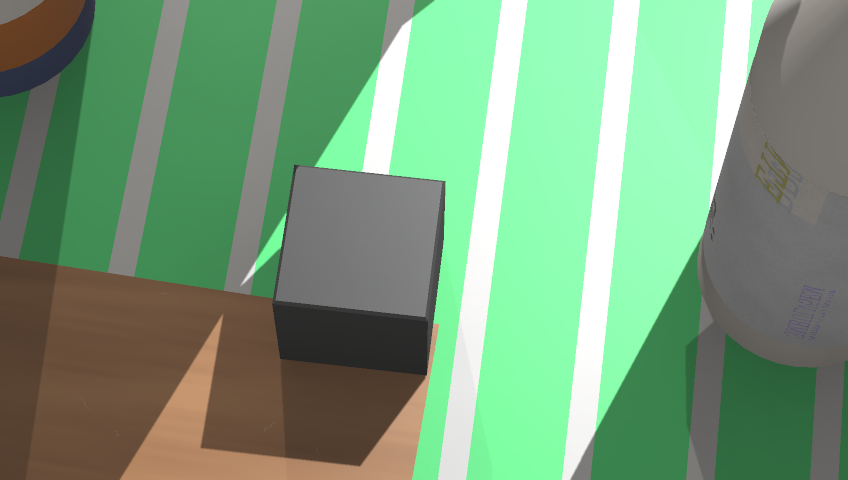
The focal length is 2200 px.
Looking at this photo, what's the depth of the spot at pixel (776, 41)?
=> approx. 20.0 inches
Say whether the spot at pixel (22, 16) is located less than 40 inches from the camera that shot this. Reply YES or NO.
=> YES
Say whether the spot at pixel (745, 45) is located less than 60 inches from the camera that shot this. Reply YES or NO.
=> YES
From this vantage point, how far off is the cube at (359, 269)?
=> approx. 22.9 inches
